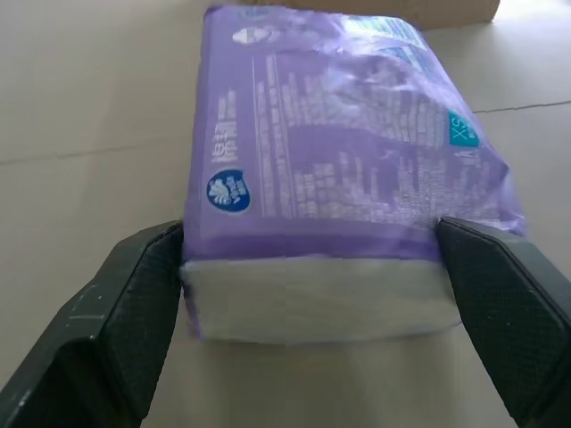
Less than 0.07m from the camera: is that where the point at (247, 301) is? no
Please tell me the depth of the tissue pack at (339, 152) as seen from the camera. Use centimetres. The camera is 9.5cm from the tissue pack at (339, 152).
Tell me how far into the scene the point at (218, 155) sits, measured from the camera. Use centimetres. Approximately 9.4cm.
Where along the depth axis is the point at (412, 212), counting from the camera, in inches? That's 3.7in.
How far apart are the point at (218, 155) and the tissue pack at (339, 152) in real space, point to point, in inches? ~1.3in
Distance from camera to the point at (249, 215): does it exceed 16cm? no
